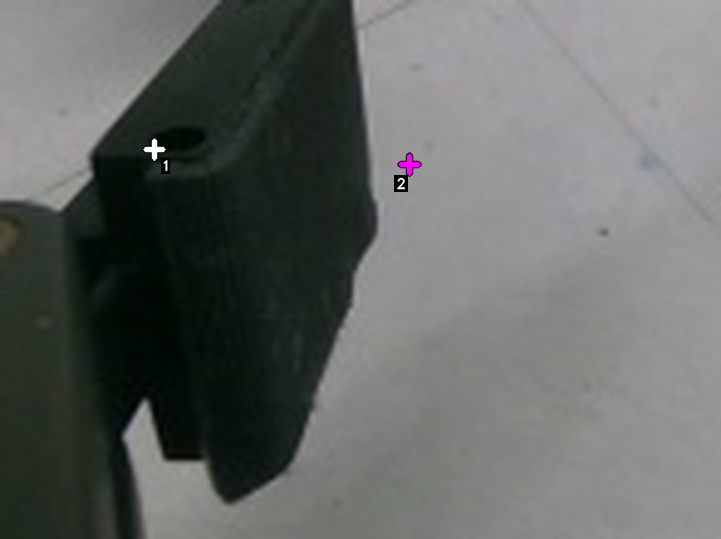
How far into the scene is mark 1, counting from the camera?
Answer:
Around 3.2 inches.
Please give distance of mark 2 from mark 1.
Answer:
2.8 inches or so.
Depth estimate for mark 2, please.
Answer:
I'd say 5.8 inches.
